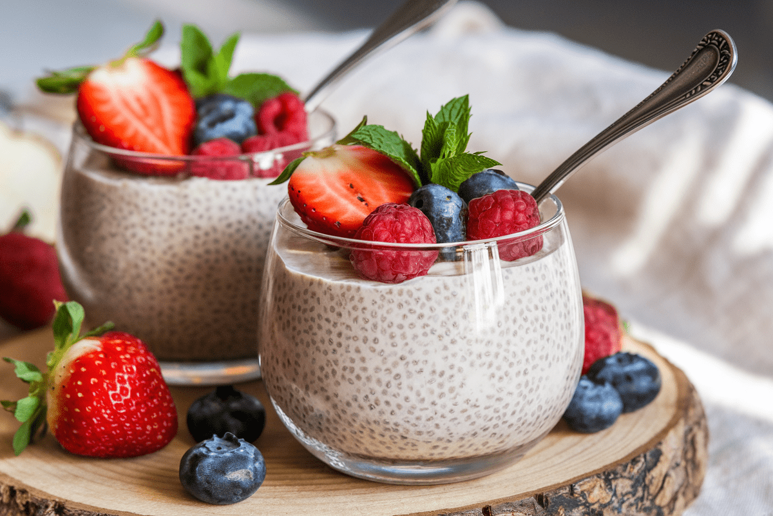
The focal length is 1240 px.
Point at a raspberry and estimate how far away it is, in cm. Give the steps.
Location: (394, 232)
Opposite edges: (364, 277), (422, 213)
Size in pixels = sqrt((422 - 364)^2 + (277 - 213)^2) = 86 px
Actual size: about 2.0 cm
Distance = focal length * actual size / size in pixels = 1240 * 2.0 / 86 = 28.8 cm
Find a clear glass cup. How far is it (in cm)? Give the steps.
Location: (421, 349)
Opposite edges: (261, 357), (583, 342)
Size in pixels = sqrt((583 - 261)^2 + (357 - 342)^2) = 322 px
Actual size: about 7.7 cm
Distance = focal length * actual size / size in pixels = 1240 * 7.7 / 322 = 29.7 cm
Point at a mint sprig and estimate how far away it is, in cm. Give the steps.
Location: (433, 148)
Opposite edges: (285, 168), (498, 162)
Size in pixels = sqrt((498 - 285)^2 + (168 - 162)^2) = 213 px
Actual size: about 5.3 cm
Distance = focal length * actual size / size in pixels = 1240 * 5.3 / 213 = 30.9 cm
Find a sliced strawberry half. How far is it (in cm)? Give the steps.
Location: (344, 188)
Opposite edges: (290, 198), (408, 175)
Size in pixels = sqrt((408 - 290)^2 + (198 - 175)^2) = 120 px
Actual size: about 2.9 cm
Distance = focal length * actual size / size in pixels = 1240 * 2.9 / 120 = 30.0 cm
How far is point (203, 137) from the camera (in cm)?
36.3
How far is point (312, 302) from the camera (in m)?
0.295
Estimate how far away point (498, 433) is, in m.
0.302
